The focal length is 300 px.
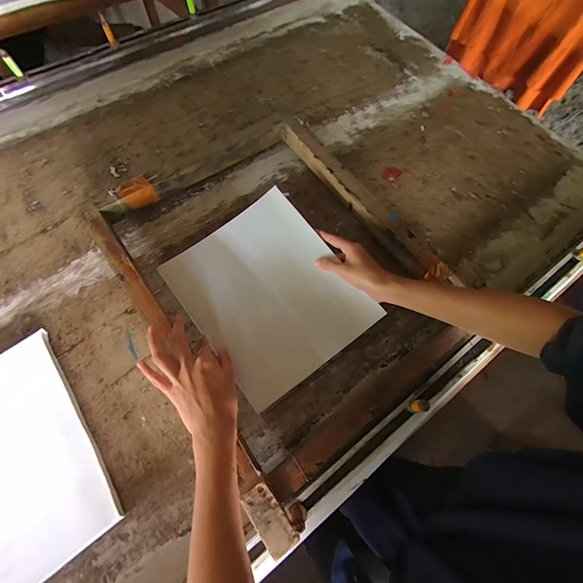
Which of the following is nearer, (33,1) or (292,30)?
(292,30)

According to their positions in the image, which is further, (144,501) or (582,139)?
(582,139)

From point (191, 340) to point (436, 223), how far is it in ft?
1.507

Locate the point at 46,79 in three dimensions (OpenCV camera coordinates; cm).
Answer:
(-48.8, -42.4, 60.6)

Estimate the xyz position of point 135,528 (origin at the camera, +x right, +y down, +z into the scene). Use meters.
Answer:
(-0.184, 0.279, 0.358)

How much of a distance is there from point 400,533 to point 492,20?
157.8cm

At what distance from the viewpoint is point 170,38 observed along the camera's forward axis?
0.678m

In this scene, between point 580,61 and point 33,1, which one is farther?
point 580,61

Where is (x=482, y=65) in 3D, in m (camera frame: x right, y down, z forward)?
(0.788, -0.929, 1.247)

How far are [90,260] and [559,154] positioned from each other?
93.1 centimetres

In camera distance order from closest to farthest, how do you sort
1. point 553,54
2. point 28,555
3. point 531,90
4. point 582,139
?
point 28,555 < point 553,54 < point 531,90 < point 582,139

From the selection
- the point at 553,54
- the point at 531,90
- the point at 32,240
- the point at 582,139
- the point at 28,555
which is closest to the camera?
the point at 28,555

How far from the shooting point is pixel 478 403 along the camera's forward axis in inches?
50.29

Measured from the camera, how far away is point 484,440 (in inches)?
49.95

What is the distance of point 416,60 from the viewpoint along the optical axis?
2.322ft

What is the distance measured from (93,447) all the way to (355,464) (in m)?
0.328

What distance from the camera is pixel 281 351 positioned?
436mm

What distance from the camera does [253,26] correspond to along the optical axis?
2.515ft

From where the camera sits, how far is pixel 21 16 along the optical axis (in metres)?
0.834

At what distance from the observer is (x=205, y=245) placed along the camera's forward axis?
48.5 cm

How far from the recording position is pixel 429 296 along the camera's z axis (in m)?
0.385

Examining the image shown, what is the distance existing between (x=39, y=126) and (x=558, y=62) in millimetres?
1604

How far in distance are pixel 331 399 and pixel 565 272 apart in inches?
16.90
